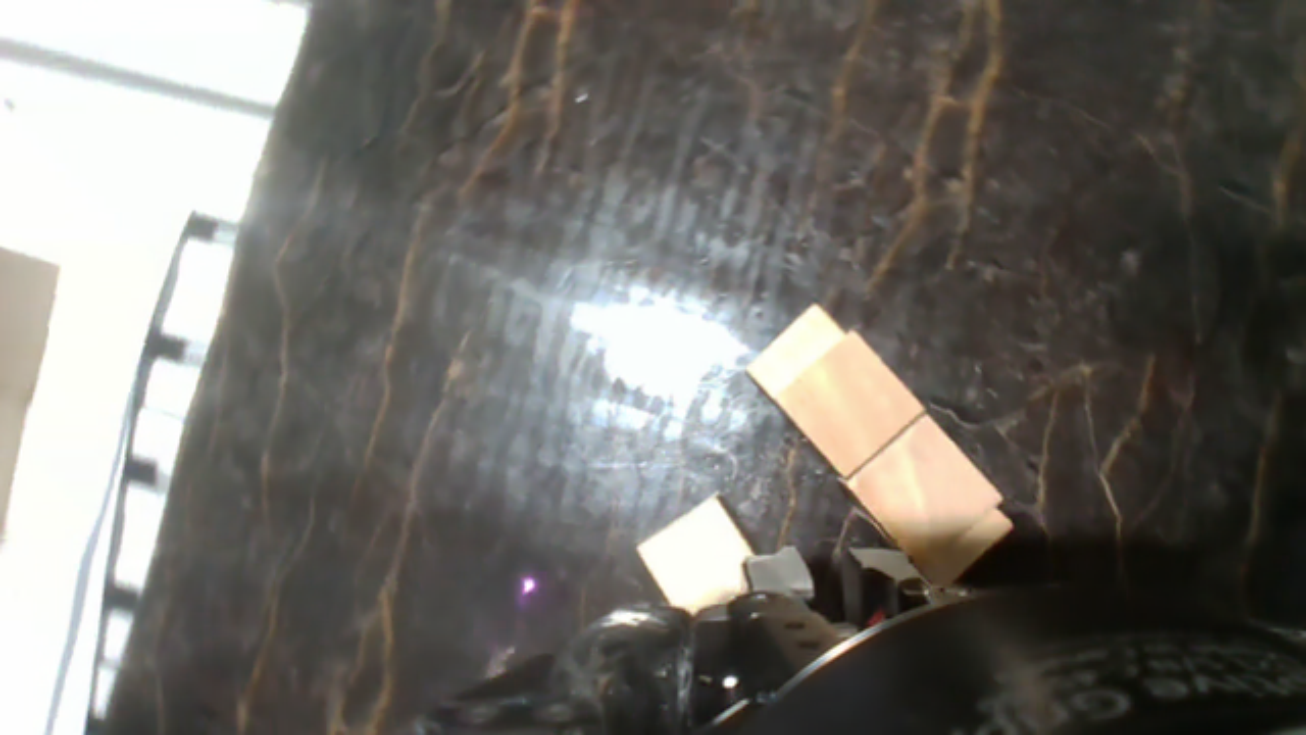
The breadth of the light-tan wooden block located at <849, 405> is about 2.9 cm.
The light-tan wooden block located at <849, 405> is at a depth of 25.5 cm.
